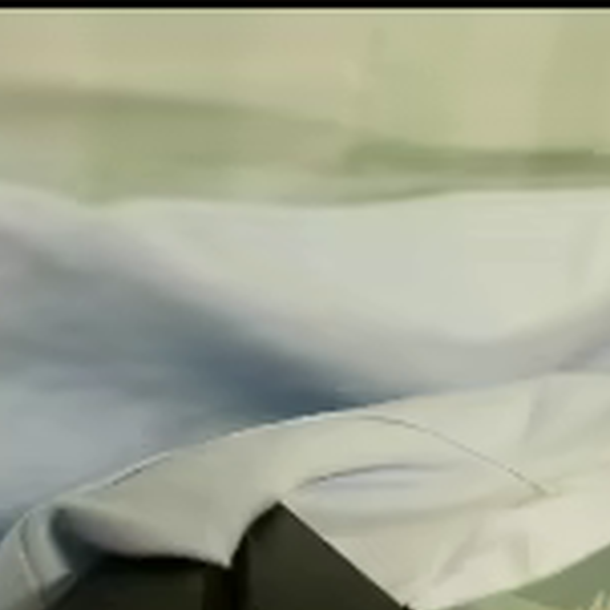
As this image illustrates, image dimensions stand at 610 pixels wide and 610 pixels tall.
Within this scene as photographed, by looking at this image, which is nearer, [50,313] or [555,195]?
[50,313]

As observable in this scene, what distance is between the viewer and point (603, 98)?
33.7 cm

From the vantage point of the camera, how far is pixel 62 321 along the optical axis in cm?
21.9

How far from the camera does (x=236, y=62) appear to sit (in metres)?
0.230

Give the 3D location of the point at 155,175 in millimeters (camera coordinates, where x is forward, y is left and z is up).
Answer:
(224, 34, 30)

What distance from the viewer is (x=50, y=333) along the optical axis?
0.218m

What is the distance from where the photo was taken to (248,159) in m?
0.242

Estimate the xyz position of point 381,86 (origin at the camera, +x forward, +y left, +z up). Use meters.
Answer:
(0.265, -0.020, 0.058)

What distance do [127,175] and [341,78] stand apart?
0.220ft

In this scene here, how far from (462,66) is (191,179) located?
96mm

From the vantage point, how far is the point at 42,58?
0.647 ft

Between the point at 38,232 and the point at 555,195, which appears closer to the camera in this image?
the point at 38,232

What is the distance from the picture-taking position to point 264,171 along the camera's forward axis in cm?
24.7

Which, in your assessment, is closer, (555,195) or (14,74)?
(14,74)

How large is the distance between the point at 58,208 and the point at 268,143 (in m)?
0.061

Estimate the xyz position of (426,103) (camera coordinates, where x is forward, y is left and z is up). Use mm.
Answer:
(279, -34, 57)

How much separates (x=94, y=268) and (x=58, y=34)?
0.051 m

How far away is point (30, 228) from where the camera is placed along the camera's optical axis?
205 mm

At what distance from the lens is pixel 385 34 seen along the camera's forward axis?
259mm

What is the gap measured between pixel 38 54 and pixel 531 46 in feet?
0.534
